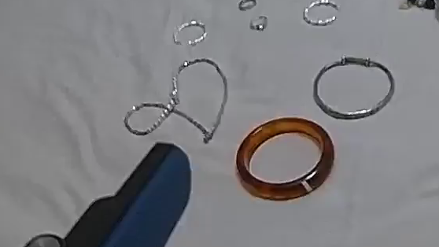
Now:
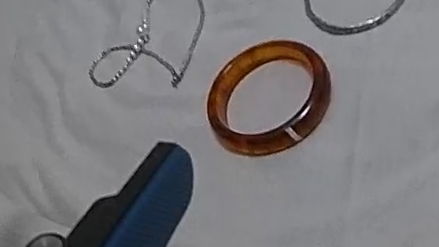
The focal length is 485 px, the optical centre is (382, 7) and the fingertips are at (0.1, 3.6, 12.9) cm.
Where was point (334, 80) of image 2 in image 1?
[336, 151]
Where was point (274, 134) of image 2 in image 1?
[290, 184]
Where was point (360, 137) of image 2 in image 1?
[357, 191]
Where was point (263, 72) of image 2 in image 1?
[280, 140]
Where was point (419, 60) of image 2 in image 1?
[401, 142]
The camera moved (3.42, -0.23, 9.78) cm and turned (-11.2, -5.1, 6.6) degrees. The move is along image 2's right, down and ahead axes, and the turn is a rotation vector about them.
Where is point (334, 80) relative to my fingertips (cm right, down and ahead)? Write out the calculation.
Match in image 1: (336, 151)
Lens distortion: small
Without the rotation = (336, 151) rotated by (11.2, 5.1, -6.6) degrees = (391, 54)
Shift in x = 391 - 334 = 57 px
Pixels from centre = 391 - 382 = 9 px
Depth = (focal length · move right - pixels from centre · move ahead) / shift = (485 · 3.42 - 9 · 9.78) / 57 = (1658.7 - 88.02) / 57 = 1570.68 / 57 = 27.6 cm
Right of the camera = (x - centre x) · depth / focal length = (334 - 382) · 27.6 / 485 = -2.7 cm
Down from the camera = (y - centre y) · depth / focal length = (80 - 7) · 27.6 / 485 = 4.2 cm
Offset = (right, down, depth) - fingertips = (-2.7, 4.2, 27.6) - (0.1, 3.6, 12.9) = (-2.8, 0.6, 14.7) cm
Between the fingers? no
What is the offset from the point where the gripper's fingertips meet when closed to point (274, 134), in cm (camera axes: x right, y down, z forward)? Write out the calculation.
Match in image 1: (290, 184)
Lens distortion: large, but it mostly cancels out here
Without the rotation = (290, 184) rotated by (11.2, 5.1, -6.6) degrees = (352, 88)
Shift in x = 352 - 274 = 78 px
Pixels from centre = 352 - 382 = -30 px
Depth = (focal length · move right - pixels from centre · move ahead) / shift = (485 · 3.42 - (-30) · 9.78) / 78 = (1658.7 - (-293.4)) / 78 = 1952.1 / 78 = 25.0 cm
Right of the camera ≈ -5.8 cm
Down from the camera ≈ 6.8 cm
Offset = (right, down, depth) - fingertips = (-5.8, 6.8, 25.0) - (0.1, 3.6, 12.9) = (-5.9, 3.2, 12.1) cm
Between the fingers? no
